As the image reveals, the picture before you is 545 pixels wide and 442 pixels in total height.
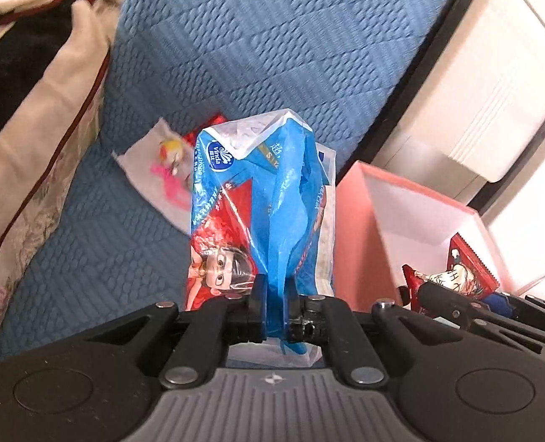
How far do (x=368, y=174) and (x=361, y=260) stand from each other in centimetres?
12.3

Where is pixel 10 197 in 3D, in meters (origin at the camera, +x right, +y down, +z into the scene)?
(-0.202, -0.016, 0.182)

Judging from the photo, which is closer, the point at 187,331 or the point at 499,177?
the point at 187,331

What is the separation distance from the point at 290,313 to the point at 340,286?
352 millimetres

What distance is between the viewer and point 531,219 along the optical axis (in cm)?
53.9

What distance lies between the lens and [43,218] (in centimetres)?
25.1

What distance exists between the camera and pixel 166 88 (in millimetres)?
366

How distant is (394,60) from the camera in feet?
1.13

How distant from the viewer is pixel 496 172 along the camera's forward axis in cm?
50.1

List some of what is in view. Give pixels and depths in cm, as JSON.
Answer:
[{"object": "white tissue sheet", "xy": [145, 164], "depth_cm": 41.7}, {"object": "blue tissue pack", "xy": [259, 214], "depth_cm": 14.3}, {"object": "blue quilted cushion", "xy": [234, 38], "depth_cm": 32.8}]

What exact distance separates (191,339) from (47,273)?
29.9 centimetres

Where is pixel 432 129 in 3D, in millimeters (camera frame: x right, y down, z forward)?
(246, -139, 430)

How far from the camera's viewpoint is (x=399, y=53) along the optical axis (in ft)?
1.11

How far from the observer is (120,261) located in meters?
0.33

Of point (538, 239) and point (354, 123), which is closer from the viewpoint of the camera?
point (354, 123)

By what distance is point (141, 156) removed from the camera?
0.42m

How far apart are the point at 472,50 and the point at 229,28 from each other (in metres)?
0.34

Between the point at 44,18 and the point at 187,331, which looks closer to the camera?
the point at 187,331
